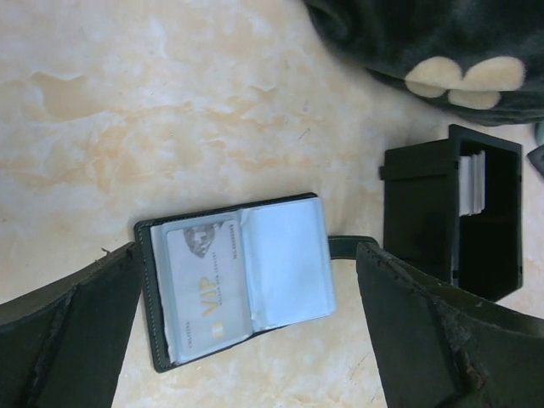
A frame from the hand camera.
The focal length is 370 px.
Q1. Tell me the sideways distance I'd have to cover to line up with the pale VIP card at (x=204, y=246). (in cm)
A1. 3.1 centimeters to the left

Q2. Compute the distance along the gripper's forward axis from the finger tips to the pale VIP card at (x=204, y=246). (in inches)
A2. Around 2.4 inches

